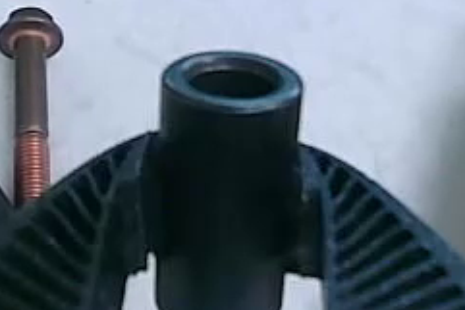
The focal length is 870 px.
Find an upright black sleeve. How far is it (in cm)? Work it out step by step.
Location: (230, 191)
Edge pixels: (145, 196), (301, 196)
Apparent span = 301 − 145 = 156 px
Actual span ≈ 2.2 cm
Distance from the camera = focal length × actual span / apparent span = 870 × 2.2 / 156 = 12.3 cm
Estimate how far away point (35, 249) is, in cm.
10.5
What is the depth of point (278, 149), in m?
0.12
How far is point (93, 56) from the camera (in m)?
0.28
